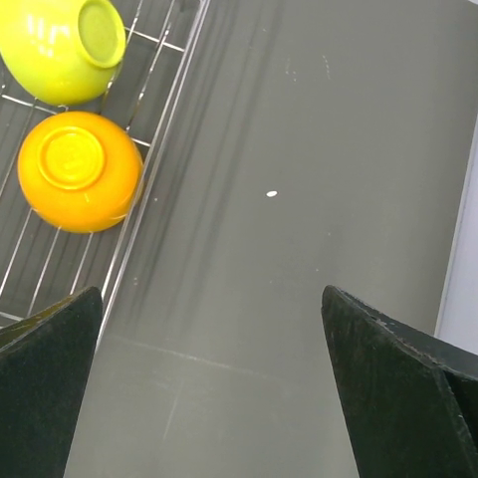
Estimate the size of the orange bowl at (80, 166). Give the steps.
Physical size ≈ 9.6 cm
Edge pixels: (19, 153), (135, 189)
Size in pixels = √((135 − 19)² + (189 − 153)²) = 121 px
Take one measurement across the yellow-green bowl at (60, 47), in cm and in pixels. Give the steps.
Physical size ≈ 9.4 cm
Edge pixels: (0, 52), (123, 52)
Size in pixels = 123 − 0 = 123 px
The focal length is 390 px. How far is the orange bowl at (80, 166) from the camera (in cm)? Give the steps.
Distance = focal length × physical size / size in pixels = 390 × 9.6 / 121 = 30.9 cm
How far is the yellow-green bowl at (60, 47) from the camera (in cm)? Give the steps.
Distance = focal length × physical size / size in pixels = 390 × 9.4 / 123 = 29.8 cm
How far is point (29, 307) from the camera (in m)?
0.374
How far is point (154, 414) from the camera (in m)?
0.386
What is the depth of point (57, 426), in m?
0.108
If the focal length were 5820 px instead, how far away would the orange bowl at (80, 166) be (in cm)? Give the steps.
Distance = focal length × physical size / size in pixels = 5820 × 9.6 / 121 = 461.8 cm
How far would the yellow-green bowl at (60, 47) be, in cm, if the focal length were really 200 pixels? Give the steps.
Distance = focal length × physical size / size in pixels = 200 × 9.4 / 123 = 15.3 cm
